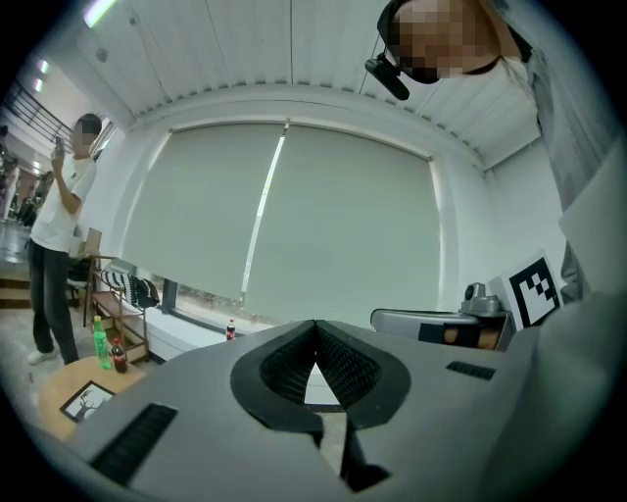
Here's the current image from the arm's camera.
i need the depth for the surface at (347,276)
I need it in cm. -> In camera coordinates, the surface at (347,276) has a depth of 119.7 centimetres.
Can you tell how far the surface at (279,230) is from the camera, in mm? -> The distance from the camera to the surface at (279,230) is 1214 millimetres.
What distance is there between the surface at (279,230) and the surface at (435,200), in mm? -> The direct distance between the surface at (279,230) and the surface at (435,200) works out to 1785 millimetres.
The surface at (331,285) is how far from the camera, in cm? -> The camera is separated from the surface at (331,285) by 117.5 centimetres.
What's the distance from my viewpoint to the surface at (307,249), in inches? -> Seen from the camera, the surface at (307,249) lies at a depth of 47.5 inches.
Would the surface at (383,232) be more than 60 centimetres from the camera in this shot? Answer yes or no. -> Yes.
